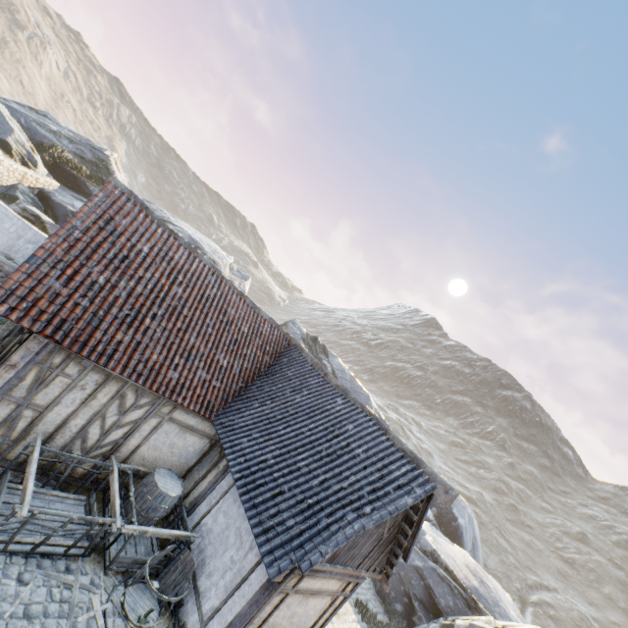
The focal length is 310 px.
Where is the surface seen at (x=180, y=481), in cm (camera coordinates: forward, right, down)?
(849, -362, 452)

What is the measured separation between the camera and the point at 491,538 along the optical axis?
128 feet

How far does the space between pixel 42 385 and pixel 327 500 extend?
633 cm

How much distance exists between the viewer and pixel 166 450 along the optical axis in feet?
27.8

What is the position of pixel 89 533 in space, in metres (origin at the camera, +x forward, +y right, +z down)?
(6.15, -4.39, 4.29)

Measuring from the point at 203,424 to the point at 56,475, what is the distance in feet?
10.8

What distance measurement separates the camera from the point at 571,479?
77.2m

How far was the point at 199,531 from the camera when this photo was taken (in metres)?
7.82

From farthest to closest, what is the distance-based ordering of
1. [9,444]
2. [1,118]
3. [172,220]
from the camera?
1. [172,220]
2. [1,118]
3. [9,444]

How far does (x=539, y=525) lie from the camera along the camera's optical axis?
2062 inches

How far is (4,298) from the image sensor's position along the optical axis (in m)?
5.69

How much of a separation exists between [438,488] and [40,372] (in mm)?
8633

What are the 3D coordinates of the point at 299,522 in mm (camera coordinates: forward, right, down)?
(6137, -278, 4075)

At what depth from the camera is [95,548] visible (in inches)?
251

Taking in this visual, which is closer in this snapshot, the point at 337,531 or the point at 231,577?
the point at 337,531

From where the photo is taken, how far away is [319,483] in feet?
22.7

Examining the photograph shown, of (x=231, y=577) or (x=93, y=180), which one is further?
(x=93, y=180)

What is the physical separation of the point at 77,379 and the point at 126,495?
3561mm

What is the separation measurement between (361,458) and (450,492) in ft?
6.49

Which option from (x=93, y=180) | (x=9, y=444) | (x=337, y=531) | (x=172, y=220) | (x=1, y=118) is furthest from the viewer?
(x=172, y=220)

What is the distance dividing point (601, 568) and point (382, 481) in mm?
67235

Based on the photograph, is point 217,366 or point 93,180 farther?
point 93,180

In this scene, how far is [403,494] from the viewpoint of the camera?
6.68 metres
